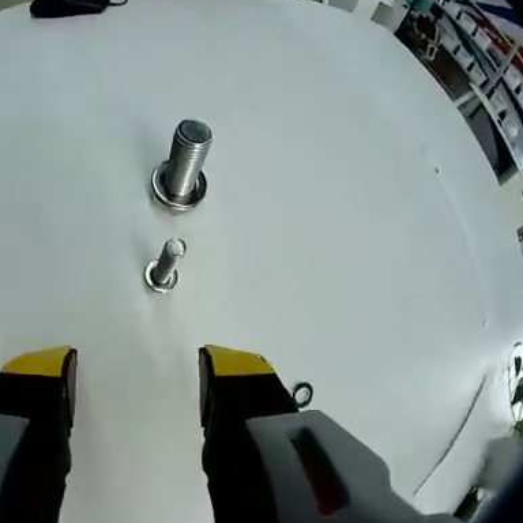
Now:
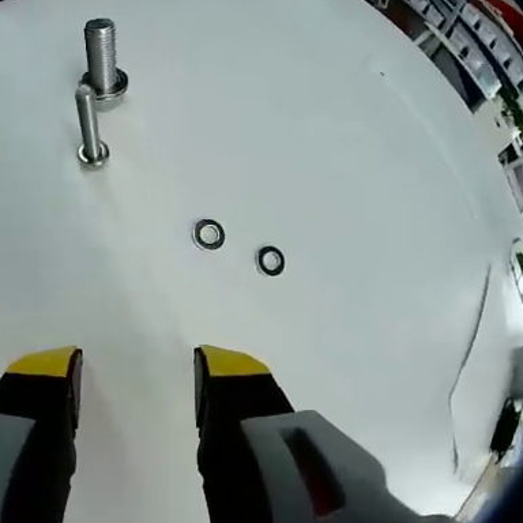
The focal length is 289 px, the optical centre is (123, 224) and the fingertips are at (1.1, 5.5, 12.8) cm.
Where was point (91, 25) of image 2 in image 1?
[186, 133]
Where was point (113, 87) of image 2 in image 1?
[190, 195]
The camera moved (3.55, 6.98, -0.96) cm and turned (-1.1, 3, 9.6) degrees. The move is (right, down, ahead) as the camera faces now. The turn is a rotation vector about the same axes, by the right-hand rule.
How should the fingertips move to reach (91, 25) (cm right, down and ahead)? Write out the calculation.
In image 1: (186, 133)
Lens distortion: too large to triangulate
Estimated depth ≈ 14.6 cm
Right of the camera ≈ -1.9 cm
Down from the camera ≈ -12.3 cm
Offset = (right, down, depth) - fingertips = (-1.9, -12.3, 14.6) - (1.1, 5.5, 12.8) = (-3.0, -17.8, 1.8) cm
Between the fingers? no
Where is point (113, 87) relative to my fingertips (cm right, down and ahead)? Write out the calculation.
In image 1: (190, 195)
Lens distortion: too large to triangulate
Estimated depth ≈ 19.1 cm
Right of the camera ≈ -0.7 cm
Down from the camera ≈ -9.9 cm
Offset = (right, down, depth) - fingertips = (-0.7, -9.9, 19.1) - (1.1, 5.5, 12.8) = (-1.8, -15.4, 6.3) cm
Between the fingers? no
